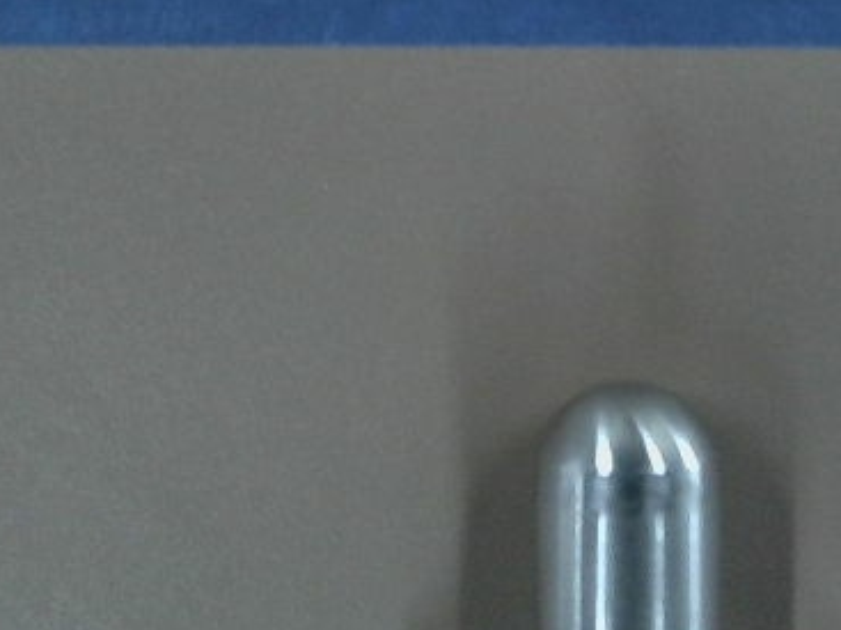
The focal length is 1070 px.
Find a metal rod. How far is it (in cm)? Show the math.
Location: (629, 479)
Edge pixels: (544, 573), (713, 573)
Span in pixels = 713 - 544 = 169 px
Physical span ≈ 2.2 cm
Depth = focal length × physical span / span in pixels = 1070 × 2.2 / 169 = 13.9 cm
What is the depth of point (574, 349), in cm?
15.0
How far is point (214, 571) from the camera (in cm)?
15.2
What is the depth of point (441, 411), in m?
0.15
